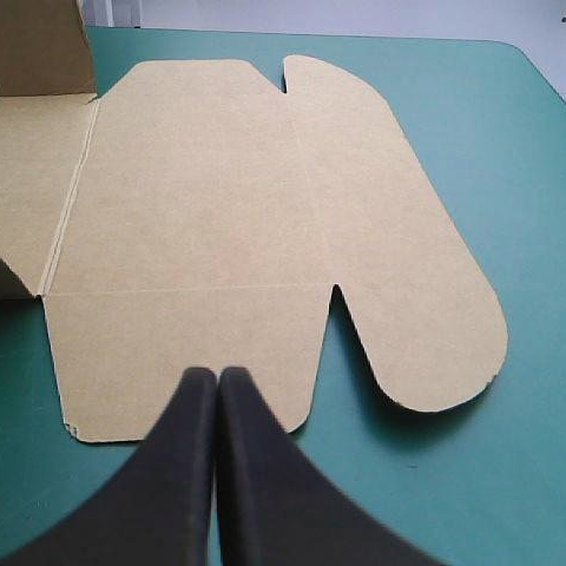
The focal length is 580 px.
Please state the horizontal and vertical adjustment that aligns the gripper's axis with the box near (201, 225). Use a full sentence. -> The in-plane displacement from the gripper axis to the box near (201, 225) amounts to 8 mm to the left and 56 mm down.
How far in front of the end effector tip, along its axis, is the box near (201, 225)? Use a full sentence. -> Ignoring sideways offset, the box near (201, 225) is ahead of the fingertips along the tool axis by 298 mm.
